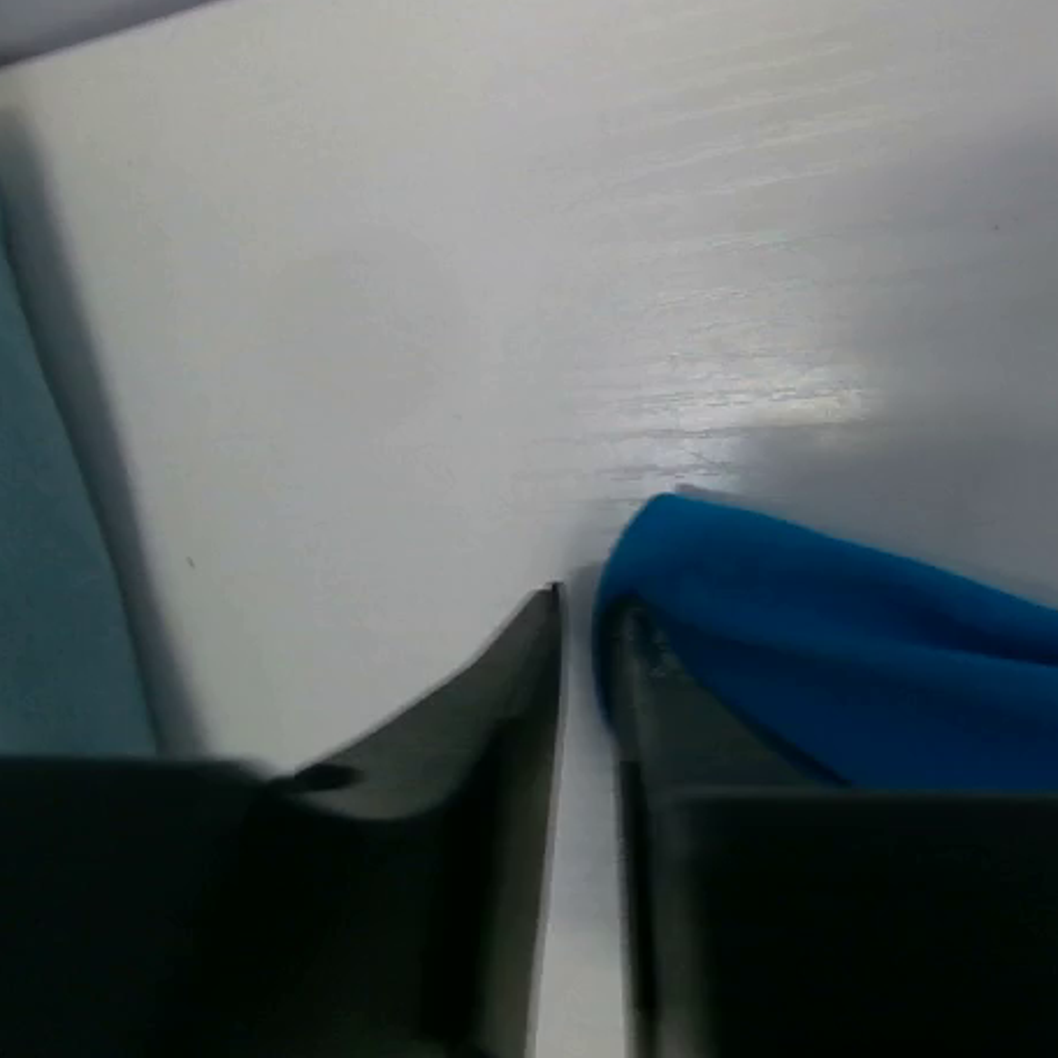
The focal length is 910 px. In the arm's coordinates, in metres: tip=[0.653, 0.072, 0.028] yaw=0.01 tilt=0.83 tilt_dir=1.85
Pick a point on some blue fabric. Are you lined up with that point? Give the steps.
Blue fabric: pixel (903, 674)
Where the gripper would land if it went straight down: (600, 608)
Error right in the picture ≈ 0.050 m
Error up in the picture ≈ -0.005 m
Picture right, in the arm's axes = (cos(yaw), sin(yaw)) = (cos(0.01), sin(0.01)) = (1.000, 0.010)
Picture up, in the arm's axes = (-sin(yaw), cos(yaw)) = (-0.010, 1.000)
Move = error right × picture right + error up × picture up = 0.050 × (1.000, 0.010) + (-0.005) × (-0.010, 1.000) = (0.050, -0.005) m
New position = tip + move = (0.653, 0.072) + (0.050, -0.005) = (0.703, 0.067) m
Length of the move = √(0.050² + (-0.005)²) = 0.050 m
Lined up (within 0.02 m)? 0.050 ≥ 0.02, so no
